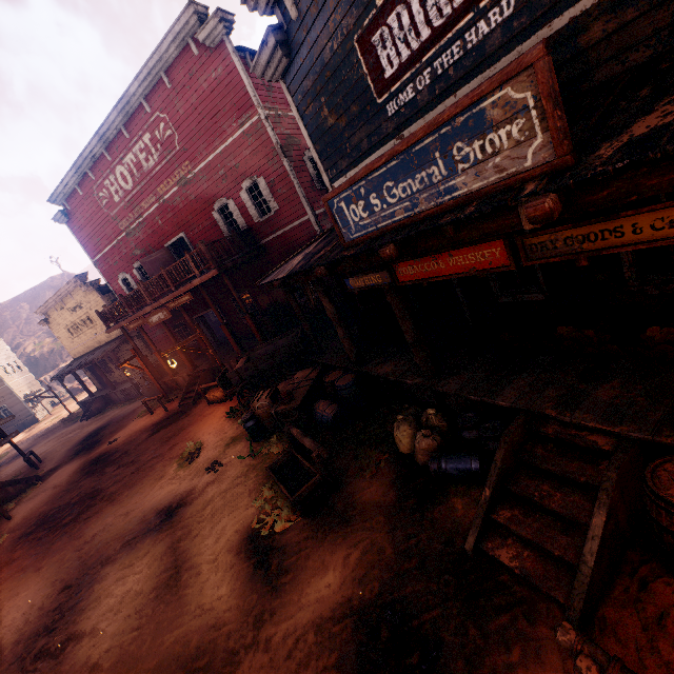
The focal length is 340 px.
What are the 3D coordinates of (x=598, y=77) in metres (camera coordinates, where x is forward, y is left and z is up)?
(3.73, -2.90, 2.88)

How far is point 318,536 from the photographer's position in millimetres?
5555

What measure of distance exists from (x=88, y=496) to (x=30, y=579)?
319 centimetres

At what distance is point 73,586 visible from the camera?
7.45m

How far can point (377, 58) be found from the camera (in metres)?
5.64

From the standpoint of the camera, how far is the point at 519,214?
121 inches

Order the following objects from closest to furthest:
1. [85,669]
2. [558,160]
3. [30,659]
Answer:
[558,160]
[85,669]
[30,659]

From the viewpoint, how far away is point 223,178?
1464 centimetres

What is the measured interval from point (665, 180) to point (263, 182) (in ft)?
45.3

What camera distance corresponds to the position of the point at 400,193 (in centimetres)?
417

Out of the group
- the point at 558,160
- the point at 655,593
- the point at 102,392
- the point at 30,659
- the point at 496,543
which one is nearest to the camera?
the point at 558,160

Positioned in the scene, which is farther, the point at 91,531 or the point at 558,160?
the point at 91,531

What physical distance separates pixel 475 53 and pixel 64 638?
11622mm

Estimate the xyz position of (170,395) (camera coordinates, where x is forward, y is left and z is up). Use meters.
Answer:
(18.95, 9.39, -3.29)

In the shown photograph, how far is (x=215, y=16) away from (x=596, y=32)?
42.4 feet

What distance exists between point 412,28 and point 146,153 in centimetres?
1517

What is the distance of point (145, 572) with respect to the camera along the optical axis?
6719 mm

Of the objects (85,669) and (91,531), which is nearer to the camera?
(85,669)

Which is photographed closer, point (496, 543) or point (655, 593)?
point (655, 593)

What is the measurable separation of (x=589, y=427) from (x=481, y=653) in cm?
262

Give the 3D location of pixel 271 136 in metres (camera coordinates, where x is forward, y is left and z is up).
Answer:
(12.87, 2.51, 7.66)

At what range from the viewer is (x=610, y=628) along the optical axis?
3.08m

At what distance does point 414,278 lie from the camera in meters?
4.86
